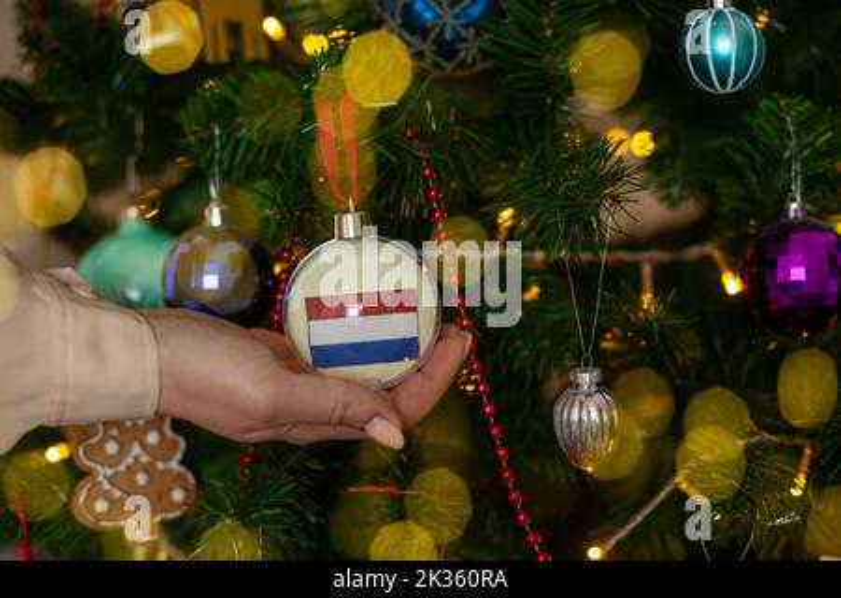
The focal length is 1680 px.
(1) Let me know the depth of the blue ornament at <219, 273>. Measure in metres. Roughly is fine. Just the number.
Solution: 0.98
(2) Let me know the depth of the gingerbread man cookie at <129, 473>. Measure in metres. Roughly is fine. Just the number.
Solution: 1.03
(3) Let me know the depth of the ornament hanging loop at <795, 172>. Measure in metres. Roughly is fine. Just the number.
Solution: 0.97
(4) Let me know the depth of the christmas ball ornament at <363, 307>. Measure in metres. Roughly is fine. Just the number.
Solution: 0.87
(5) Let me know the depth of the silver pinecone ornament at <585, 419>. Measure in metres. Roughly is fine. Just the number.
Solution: 0.90
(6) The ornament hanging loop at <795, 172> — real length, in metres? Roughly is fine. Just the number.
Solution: 0.06
